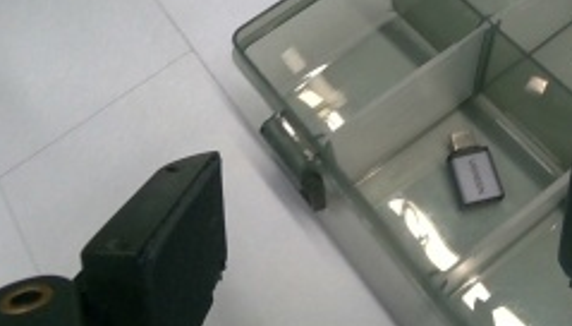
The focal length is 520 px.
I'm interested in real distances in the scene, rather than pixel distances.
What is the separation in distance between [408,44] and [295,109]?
0.05m

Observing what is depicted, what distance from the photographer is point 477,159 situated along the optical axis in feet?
0.56

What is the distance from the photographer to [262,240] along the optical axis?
0.18 m

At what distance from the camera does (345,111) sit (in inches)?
7.61

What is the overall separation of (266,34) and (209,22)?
2.45 inches

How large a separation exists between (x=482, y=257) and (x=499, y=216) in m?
0.02

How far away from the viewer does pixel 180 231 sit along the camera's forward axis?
0.08m

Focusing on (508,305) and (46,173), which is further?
(46,173)

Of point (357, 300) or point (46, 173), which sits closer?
point (357, 300)

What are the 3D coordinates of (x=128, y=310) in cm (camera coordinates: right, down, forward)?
(-2.0, 1.9, 7.0)

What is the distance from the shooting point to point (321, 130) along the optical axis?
192 mm

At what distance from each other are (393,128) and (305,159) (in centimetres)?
3.3

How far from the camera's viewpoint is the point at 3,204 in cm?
21.2

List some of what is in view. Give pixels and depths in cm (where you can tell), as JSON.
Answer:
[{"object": "clear grey organizer box", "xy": [532, 250]}, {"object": "small dark adapter", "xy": [475, 176], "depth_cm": 16.8}, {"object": "small latch", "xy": [300, 164], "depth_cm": 15.3}]

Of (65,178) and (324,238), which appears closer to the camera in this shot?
(324,238)

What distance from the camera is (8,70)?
0.782 ft

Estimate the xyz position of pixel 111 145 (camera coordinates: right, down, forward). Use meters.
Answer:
(-0.067, -0.007, 0.212)

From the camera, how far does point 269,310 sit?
17.2cm
